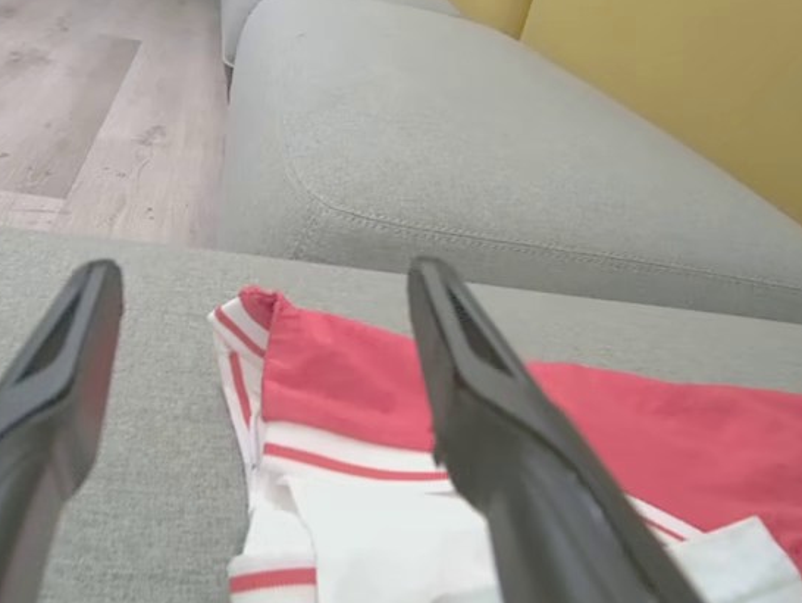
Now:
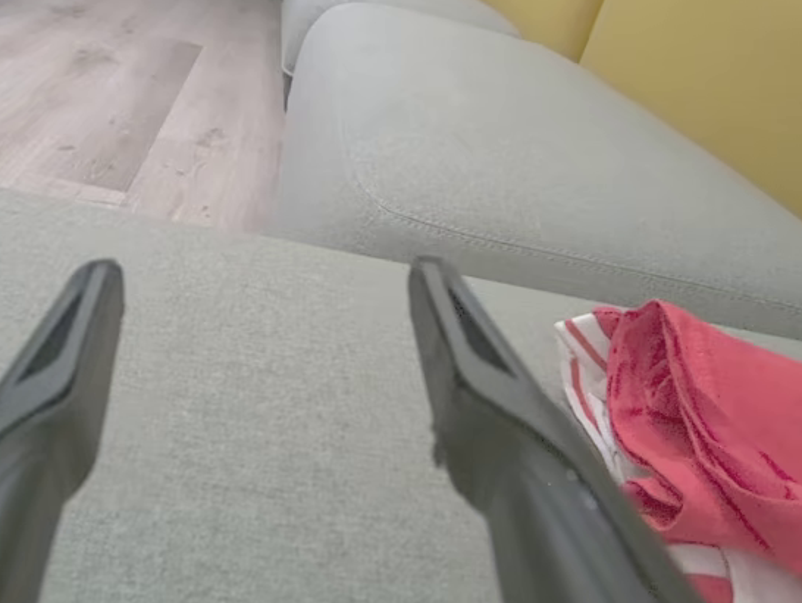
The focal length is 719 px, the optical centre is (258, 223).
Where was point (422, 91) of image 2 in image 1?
[362, 78]
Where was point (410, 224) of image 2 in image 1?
[353, 220]
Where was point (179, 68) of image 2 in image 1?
[118, 65]
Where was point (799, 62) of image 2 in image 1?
[738, 28]
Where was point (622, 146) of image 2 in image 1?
[567, 123]
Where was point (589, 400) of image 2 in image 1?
hidden
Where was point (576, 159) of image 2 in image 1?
[522, 140]
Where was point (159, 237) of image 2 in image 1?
[69, 261]
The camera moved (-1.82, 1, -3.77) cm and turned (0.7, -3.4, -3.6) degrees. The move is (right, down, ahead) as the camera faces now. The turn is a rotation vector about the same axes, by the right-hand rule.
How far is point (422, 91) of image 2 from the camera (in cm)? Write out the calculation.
In image 1: (362, 78)
Lens distortion: small
Without the rotation = (362, 78) rotated by (-0.7, 3.4, 3.6) degrees = (414, 94)
Disparity in x = 414 - 422 = -8 px, too small to triangulate
Estimated depth ≈ 84.5 cm
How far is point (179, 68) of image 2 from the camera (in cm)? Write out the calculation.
In image 1: (118, 65)
Lens distortion: small
Without the rotation = (118, 65) rotated by (-0.7, 3.4, 3.6) degrees = (172, 69)
Disparity in x = 172 - 179 = -7 px, too small to triangulate
Estimated depth ≈ 201.3 cm
